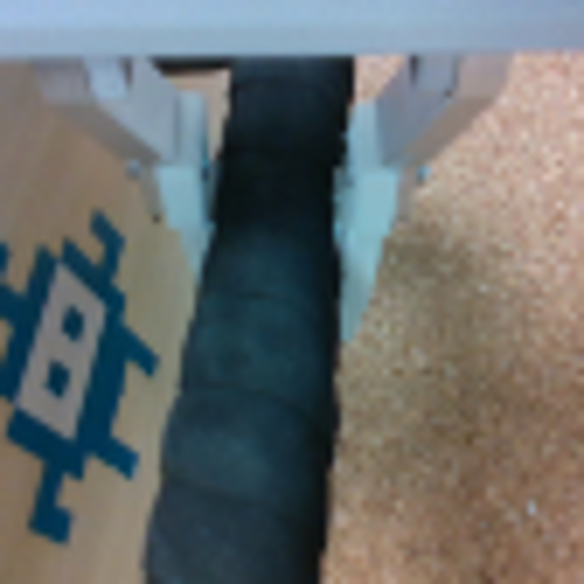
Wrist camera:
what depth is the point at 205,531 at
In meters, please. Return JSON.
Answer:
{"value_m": 0.124}
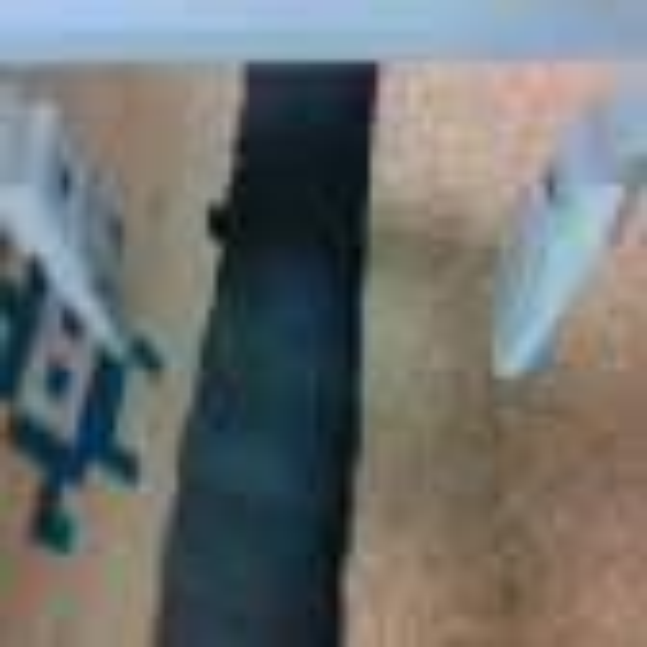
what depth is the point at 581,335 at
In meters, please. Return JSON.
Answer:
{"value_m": 0.291}
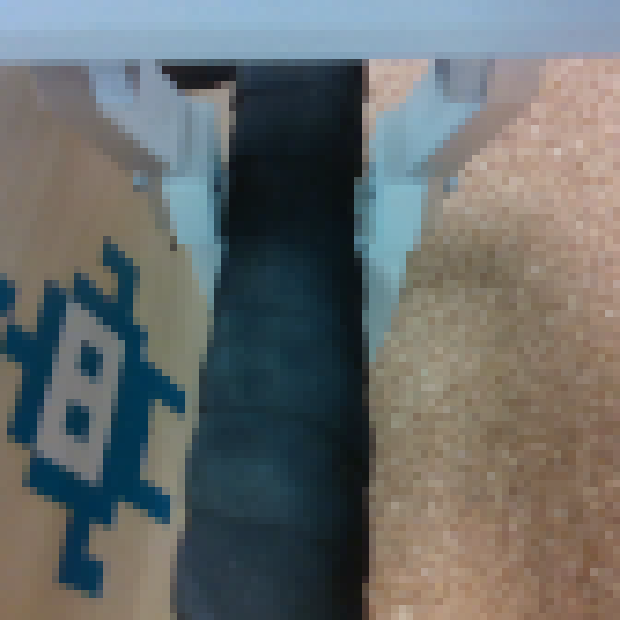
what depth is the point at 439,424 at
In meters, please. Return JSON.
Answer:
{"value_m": 0.283}
